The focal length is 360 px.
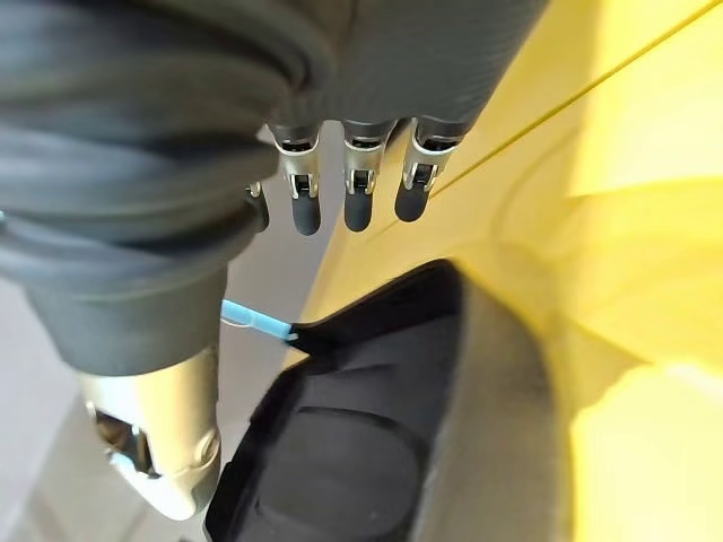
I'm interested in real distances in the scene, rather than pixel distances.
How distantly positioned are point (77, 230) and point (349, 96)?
2.18 inches

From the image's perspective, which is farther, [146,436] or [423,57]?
[146,436]

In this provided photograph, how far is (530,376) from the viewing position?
0.153 metres

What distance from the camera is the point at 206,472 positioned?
0.114 m

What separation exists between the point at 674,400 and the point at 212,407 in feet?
0.503

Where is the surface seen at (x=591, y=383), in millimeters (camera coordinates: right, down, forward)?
(103, 40, 150)

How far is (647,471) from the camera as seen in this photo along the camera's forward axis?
0.401ft

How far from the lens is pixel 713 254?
0.420 ft

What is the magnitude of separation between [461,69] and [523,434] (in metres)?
0.128

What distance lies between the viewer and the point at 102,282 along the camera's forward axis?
56 mm

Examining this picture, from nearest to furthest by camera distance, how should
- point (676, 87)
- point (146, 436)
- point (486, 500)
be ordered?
point (146, 436) → point (486, 500) → point (676, 87)

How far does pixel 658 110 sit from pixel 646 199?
4.8cm

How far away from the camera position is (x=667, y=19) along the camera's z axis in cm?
17.7

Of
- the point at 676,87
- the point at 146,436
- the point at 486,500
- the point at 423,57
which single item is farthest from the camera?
the point at 676,87

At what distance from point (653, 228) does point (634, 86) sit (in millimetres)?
88

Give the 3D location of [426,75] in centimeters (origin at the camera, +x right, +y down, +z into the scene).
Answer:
(1.6, -4.2, 7.0)

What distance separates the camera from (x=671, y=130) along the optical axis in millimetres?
157

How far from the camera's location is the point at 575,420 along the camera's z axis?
0.149 meters

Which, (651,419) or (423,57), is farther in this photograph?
(651,419)

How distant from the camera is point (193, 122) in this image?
5.0cm

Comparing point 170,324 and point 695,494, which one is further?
point 695,494

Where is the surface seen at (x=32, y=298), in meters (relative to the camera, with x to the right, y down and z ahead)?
(-0.053, 0.002, 0.060)
